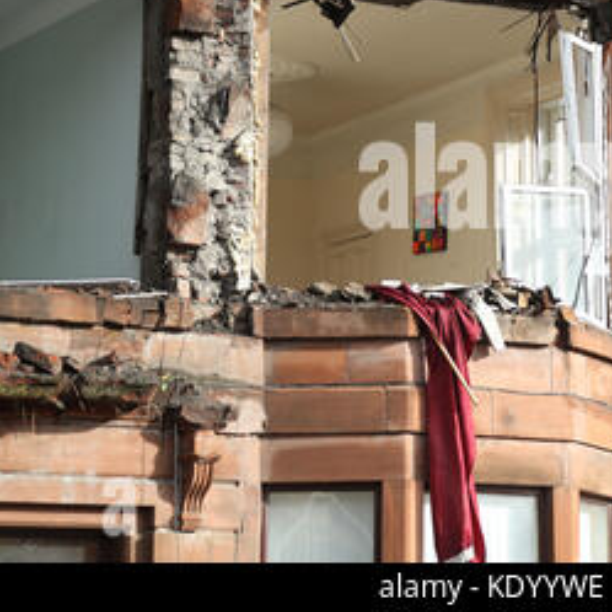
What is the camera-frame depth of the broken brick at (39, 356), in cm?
1696.9
